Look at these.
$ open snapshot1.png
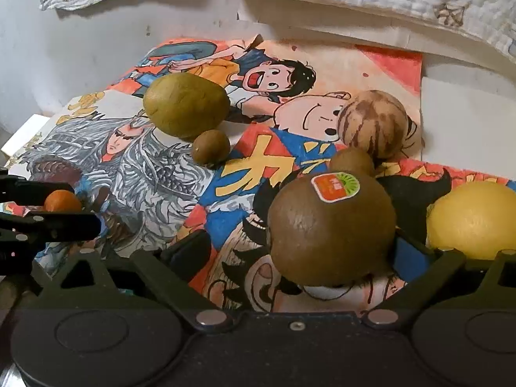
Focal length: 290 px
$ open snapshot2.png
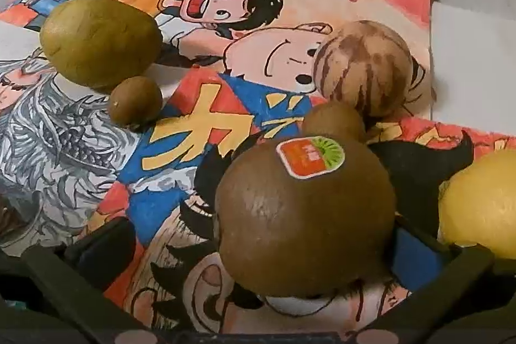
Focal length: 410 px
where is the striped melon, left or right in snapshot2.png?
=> right
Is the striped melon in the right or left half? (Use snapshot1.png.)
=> right
